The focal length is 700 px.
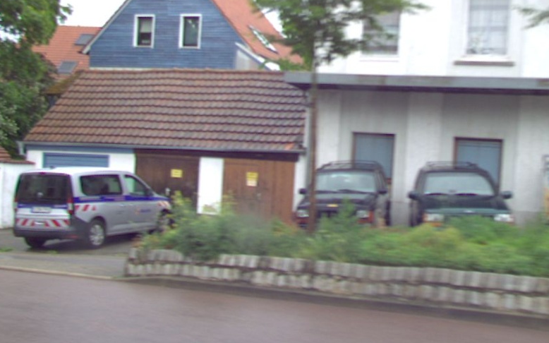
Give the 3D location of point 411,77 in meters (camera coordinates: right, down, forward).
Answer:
(3.17, -2.09, 16.08)

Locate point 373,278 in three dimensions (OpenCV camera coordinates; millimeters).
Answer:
(1102, 1153, 7722)

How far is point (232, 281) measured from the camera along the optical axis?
8902mm

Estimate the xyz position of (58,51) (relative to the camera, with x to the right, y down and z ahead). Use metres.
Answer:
(-17.45, -9.50, 58.54)

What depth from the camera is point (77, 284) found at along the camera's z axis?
378 inches

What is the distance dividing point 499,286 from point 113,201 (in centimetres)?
1112

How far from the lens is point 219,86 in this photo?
21.5 metres

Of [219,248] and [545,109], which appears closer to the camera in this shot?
[219,248]

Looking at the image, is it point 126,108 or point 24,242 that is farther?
point 126,108

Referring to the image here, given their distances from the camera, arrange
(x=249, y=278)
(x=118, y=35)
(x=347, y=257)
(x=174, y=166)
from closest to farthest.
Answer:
1. (x=347, y=257)
2. (x=249, y=278)
3. (x=174, y=166)
4. (x=118, y=35)

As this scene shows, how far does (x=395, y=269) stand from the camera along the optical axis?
7.57 m

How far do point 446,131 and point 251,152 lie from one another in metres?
5.16

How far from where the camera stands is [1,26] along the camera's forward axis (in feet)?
84.3

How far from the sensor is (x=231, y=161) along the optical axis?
1906cm

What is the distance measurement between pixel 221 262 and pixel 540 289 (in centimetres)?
407

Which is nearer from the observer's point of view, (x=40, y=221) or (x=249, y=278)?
(x=249, y=278)

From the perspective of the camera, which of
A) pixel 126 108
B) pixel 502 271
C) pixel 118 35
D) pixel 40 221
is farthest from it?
pixel 118 35

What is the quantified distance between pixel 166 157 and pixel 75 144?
9.60 feet

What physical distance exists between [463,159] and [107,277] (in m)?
9.98

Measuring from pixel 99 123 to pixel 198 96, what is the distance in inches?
119

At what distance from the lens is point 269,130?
19267 mm

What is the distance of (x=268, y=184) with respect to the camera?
18643mm

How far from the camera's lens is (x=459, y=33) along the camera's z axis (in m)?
17.0
